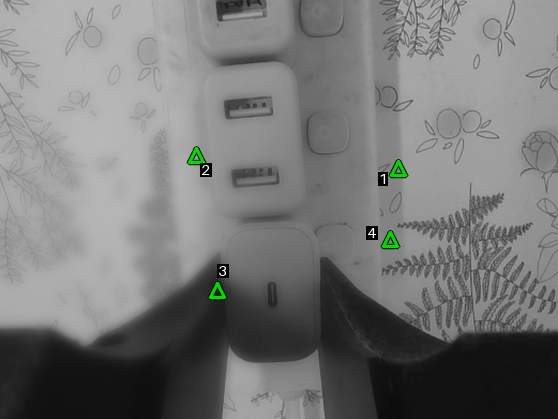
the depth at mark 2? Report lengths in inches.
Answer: 6.1
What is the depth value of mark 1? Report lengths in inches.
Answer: 7.4
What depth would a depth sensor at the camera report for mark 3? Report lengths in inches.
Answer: 4.5
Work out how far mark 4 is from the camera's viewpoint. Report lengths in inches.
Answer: 7.6
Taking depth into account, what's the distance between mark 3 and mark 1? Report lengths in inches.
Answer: 4.3
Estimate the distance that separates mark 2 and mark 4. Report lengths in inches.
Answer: 3.8
